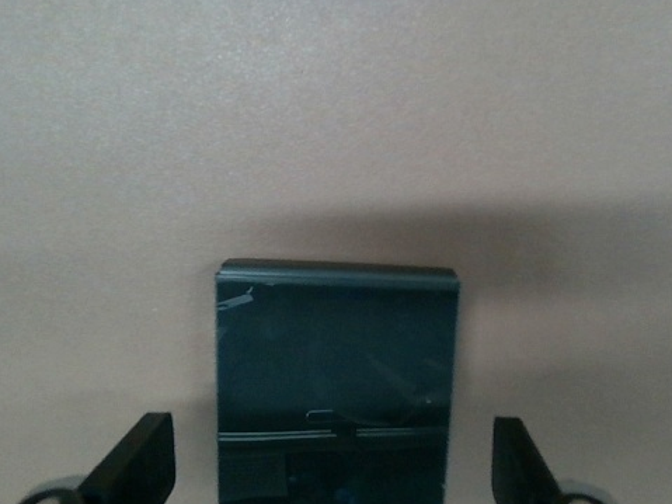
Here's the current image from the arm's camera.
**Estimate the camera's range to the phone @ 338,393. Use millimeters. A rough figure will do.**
167

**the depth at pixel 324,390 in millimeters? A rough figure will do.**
166

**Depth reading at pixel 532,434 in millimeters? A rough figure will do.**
183

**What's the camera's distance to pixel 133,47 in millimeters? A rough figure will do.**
169

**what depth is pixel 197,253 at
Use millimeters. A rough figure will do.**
179

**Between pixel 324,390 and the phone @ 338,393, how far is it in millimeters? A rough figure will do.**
4

